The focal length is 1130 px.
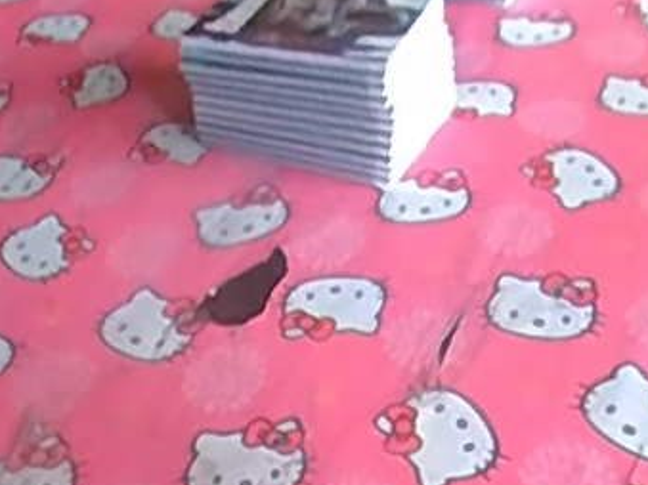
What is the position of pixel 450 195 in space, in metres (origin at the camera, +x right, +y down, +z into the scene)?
(0.112, -0.042, 1.006)

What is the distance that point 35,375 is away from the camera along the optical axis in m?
0.868

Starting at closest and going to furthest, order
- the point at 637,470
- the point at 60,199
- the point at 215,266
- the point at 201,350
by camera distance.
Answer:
1. the point at 637,470
2. the point at 201,350
3. the point at 215,266
4. the point at 60,199

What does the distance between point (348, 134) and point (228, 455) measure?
34.7 cm

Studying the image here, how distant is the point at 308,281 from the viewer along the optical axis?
36.74 inches

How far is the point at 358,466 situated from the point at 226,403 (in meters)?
0.115

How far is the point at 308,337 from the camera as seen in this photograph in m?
0.875

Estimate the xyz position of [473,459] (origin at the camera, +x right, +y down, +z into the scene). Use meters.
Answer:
(0.101, 0.147, 0.771)

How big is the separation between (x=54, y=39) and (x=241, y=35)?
384 mm

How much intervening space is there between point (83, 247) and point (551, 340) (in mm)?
417

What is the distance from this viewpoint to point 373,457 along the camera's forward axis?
77.7cm

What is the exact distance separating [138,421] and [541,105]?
1.748 ft

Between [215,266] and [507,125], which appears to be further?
[507,125]

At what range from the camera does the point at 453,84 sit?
1.121 meters

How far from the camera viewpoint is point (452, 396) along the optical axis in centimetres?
81.6

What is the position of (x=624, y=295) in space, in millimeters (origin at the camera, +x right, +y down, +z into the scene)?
(234, 41, 889)

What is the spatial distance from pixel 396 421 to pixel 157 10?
75.0cm

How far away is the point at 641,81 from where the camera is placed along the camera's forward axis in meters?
1.127

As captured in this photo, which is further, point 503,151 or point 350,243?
point 503,151

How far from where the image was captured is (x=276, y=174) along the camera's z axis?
1.041 m

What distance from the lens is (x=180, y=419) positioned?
32.17 inches

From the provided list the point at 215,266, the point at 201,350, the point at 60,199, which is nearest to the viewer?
the point at 201,350

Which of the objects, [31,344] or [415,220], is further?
[415,220]
